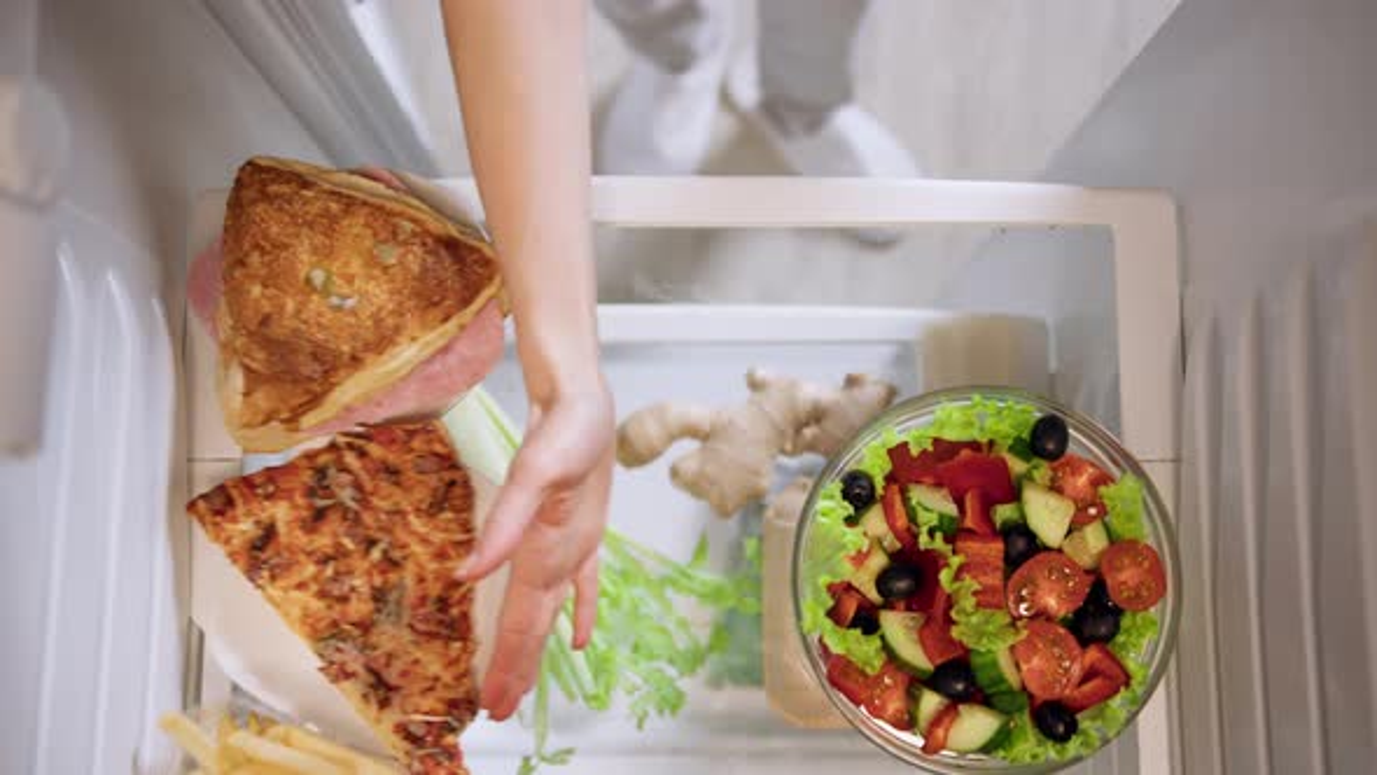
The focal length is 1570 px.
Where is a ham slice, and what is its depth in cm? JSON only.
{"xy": [404, 391], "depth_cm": 77.4}
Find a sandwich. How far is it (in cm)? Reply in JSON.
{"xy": [341, 304], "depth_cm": 76.1}
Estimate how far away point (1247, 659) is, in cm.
75.2
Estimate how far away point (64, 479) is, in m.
0.683
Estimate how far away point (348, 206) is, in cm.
76.9
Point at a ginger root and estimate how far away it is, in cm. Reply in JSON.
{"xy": [750, 433], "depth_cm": 82.6}
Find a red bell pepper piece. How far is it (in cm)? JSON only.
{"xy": [874, 689], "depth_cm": 73.6}
